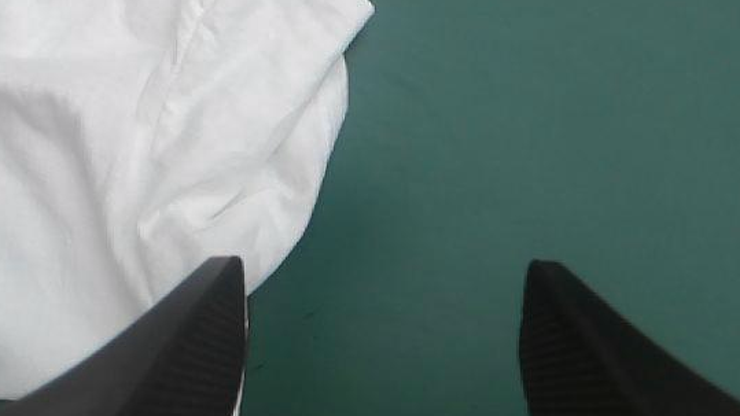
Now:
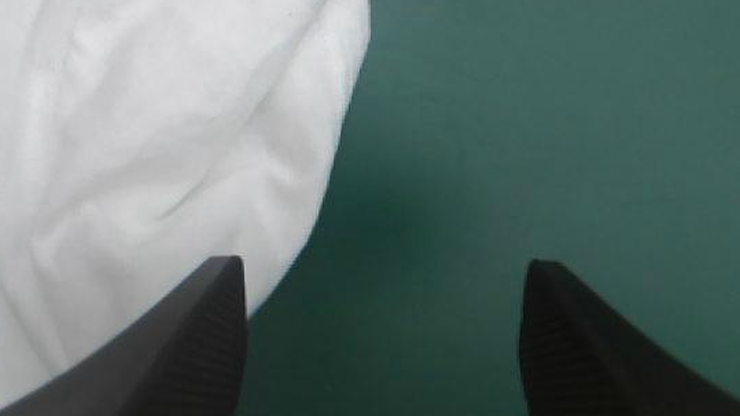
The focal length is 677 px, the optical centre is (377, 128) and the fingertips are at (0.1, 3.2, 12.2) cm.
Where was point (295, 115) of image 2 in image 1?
[298, 156]
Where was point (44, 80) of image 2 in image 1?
[145, 131]
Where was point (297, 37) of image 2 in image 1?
[301, 108]
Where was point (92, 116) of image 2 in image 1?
[176, 151]
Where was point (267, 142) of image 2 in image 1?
[279, 172]
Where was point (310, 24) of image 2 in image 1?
[310, 100]
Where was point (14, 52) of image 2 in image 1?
[129, 113]
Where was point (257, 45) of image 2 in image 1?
[277, 113]
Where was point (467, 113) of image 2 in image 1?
[414, 159]
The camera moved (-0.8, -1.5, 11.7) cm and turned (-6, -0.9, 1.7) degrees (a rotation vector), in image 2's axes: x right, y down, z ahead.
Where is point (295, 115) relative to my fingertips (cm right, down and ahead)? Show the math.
Same point in image 1: (298, 156)
Lens distortion: small
With the camera's turn undone = (298, 156) rotated by (6, 0.9, -1.7) degrees = (309, 87)
Parallax in y = 87 - 115 = -28 px
Pixels from centre = 87 - 128 = -41 px
Depth = (focal length * move down - pixels from centre * move ahead) / parallax = (677 * (-1.5) - (-41) * 11.7) / (-28) = (-1015.5 - (-479.7)) / (-28) = -535.8 / (-28) = 19.1 cm
Right of the camera = (x - centre x) * depth / focal length = (295 - 377) * 19.1 / 677 = -2.3 cm
Down from the camera = (y - centre y) * depth / focal length = (115 - 128) * 19.1 / 677 = -0.4 cm
Offset = (right, down, depth) - fingertips = (-2.3, -0.4, 19.1) - (0.1, 3.2, 12.2) = (-2.4, -3.6, 6.9) cm
Between the fingers? no
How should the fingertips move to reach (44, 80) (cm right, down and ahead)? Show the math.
Same point in image 1: (145, 131)
Lens distortion: small
With the camera's turn undone = (145, 131) rotated by (6, 0.9, -1.7) degrees = (155, 67)
Parallax in x = 155 - 44 = 111 px
Pixels from centre = 155 - 377 = -222 px
Depth = (focal length * move right - pixels from centre * move ahead) / parallax = (677 * (-0.8) - (-222) * 11.7) / 111 = (-541.6 - (-2597.4)) / 111 = 2055.8 / 111 = 18.5 cm
Right of the camera = (x - centre x) * depth / focal length = (44 - 377) * 18.5 / 677 = -9.1 cm
Down from the camera = (y - centre y) * depth / focal length = (80 - 128) * 18.5 / 677 = -1.3 cm
Offset = (right, down, depth) - fingertips = (-9.1, -1.3, 18.5) - (0.1, 3.2, 12.2) = (-9.2, -4.5, 6.3) cm
Between the fingers? no
